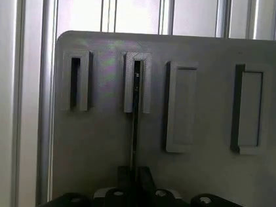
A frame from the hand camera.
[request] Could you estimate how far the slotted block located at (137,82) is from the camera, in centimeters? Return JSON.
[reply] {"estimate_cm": 15.3}
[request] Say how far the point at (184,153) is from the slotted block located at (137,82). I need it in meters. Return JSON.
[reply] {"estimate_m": 0.061}
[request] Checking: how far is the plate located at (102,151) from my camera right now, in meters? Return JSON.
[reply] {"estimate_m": 0.171}
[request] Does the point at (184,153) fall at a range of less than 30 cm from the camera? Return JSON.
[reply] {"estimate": true}
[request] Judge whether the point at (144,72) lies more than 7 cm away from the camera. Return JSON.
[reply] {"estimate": true}
